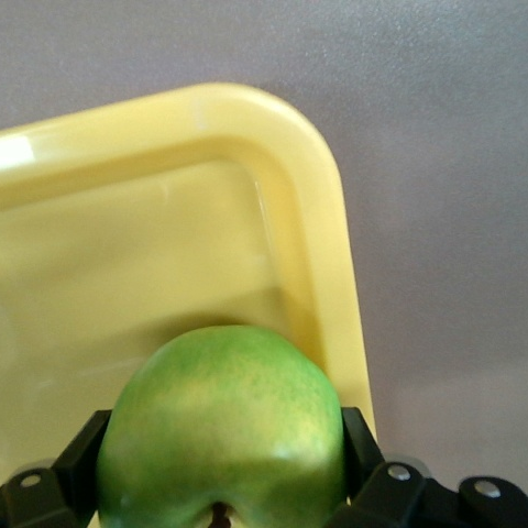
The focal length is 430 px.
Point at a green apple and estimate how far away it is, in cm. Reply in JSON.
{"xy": [220, 411], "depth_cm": 11.1}
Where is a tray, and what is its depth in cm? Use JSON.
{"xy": [325, 220], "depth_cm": 13.3}
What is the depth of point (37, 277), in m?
0.16
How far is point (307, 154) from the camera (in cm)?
12.5
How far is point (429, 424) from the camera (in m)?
0.20
